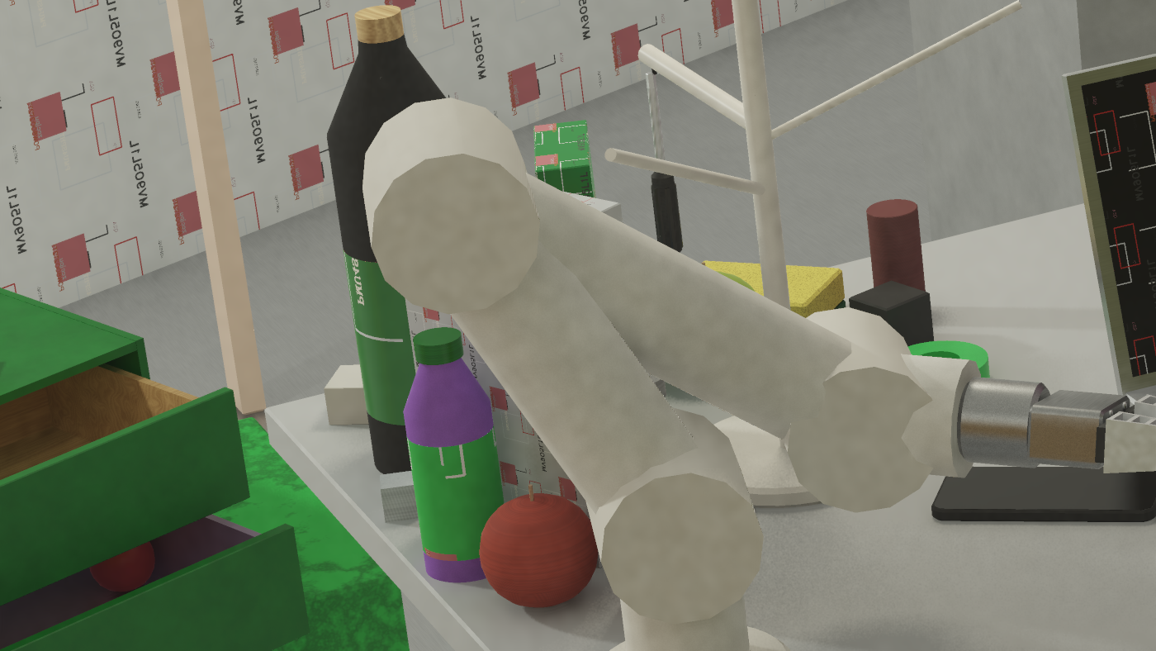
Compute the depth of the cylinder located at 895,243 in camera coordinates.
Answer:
297 cm
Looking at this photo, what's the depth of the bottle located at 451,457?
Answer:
265 cm
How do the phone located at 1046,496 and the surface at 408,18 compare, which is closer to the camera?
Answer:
the phone located at 1046,496
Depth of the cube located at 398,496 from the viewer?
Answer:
277 cm
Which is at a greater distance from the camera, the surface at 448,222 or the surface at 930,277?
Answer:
the surface at 930,277
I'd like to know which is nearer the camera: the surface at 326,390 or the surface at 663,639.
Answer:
the surface at 663,639
